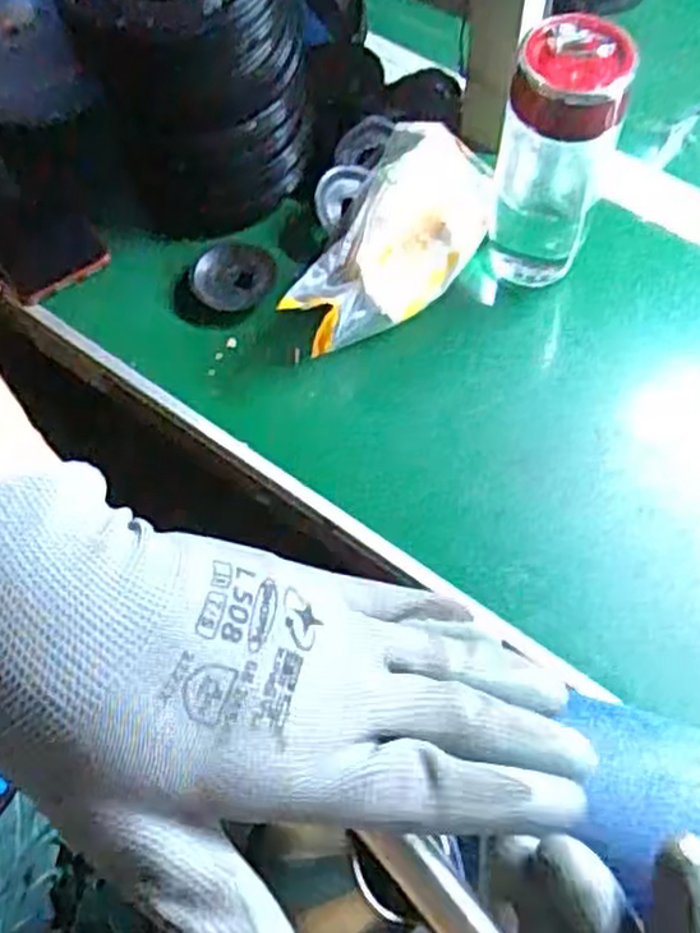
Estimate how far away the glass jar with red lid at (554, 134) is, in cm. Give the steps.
Opposite edges: (588, 14), (520, 287)
Physical size ~ 18.3 cm
Apparent size = sqrt((588 - 520)**2 + (287 - 14)**2) = 281 px
Focal length ~ 890 px
Depth = focal length * physical size / apparent size = 890 * 18.3 / 281 = 58.0 cm
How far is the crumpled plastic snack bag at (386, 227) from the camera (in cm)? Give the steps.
Opposite edges: (458, 139), (314, 358)
Physical size ~ 18.2 cm
Apparent size = sqrt((458 - 314)**2 + (358 - 139)**2) = 262 px
Depth = focal length * physical size / apparent size = 890 * 18.2 / 262 = 61.8 cm
